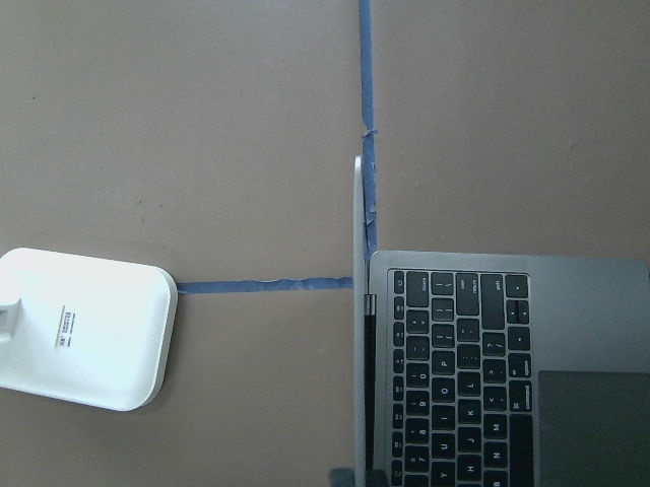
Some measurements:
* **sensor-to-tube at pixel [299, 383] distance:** Not in the image.
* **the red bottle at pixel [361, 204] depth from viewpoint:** No red bottle in view.
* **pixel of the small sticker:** [66, 327]
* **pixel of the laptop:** [589, 316]
